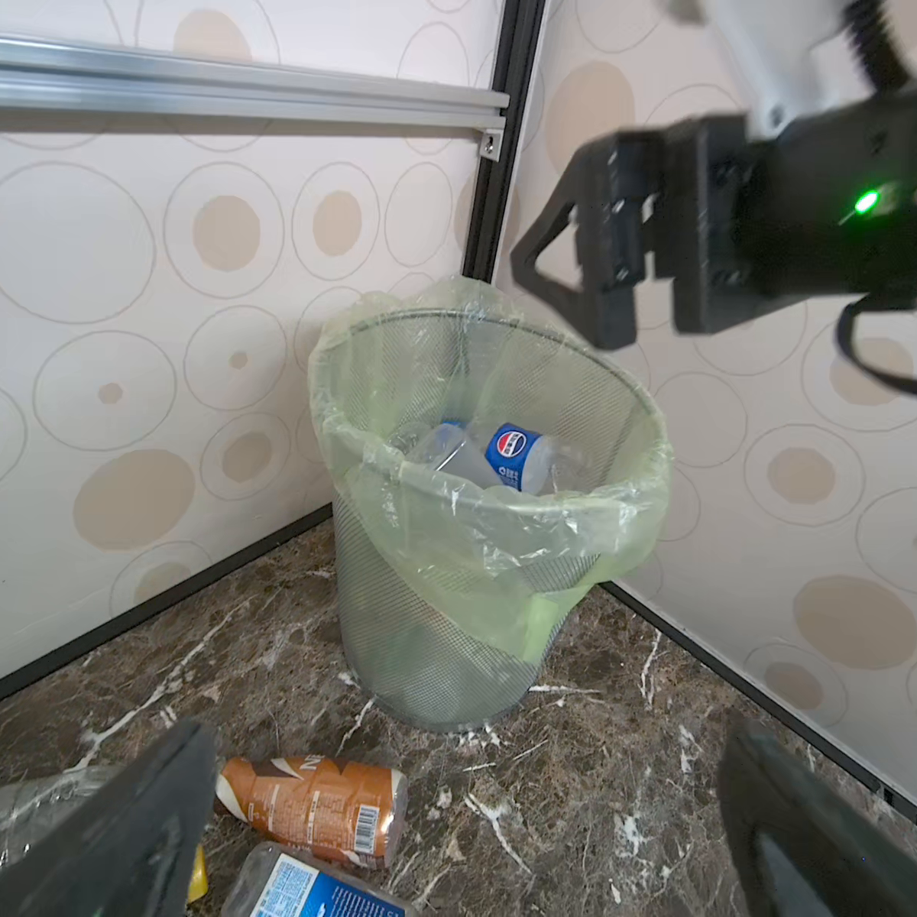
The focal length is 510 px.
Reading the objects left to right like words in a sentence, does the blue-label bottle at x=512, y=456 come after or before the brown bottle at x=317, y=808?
After.
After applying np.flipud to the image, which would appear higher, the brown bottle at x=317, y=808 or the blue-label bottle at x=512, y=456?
The brown bottle.
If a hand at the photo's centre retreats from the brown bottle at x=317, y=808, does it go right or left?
Right.
